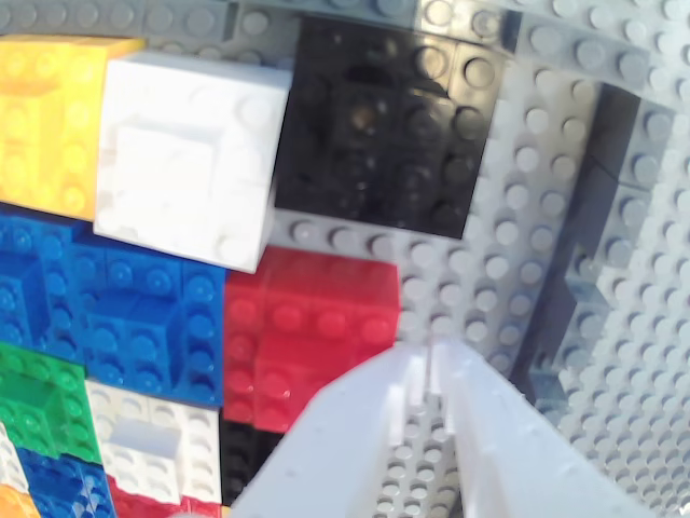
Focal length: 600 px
In camera coordinates, the surface at column 288, row 97 has a depth of 88 millimetres.
Of the surface at column 14, row 283 and the surface at column 346, row 269, the one with the larger depth is the surface at column 346, row 269.
The surface at column 46, row 460 is more remote from the camera than the surface at column 25, row 270 by 26 millimetres.
The z-distance from the camera to the surface at column 198, row 464 is 119 millimetres.
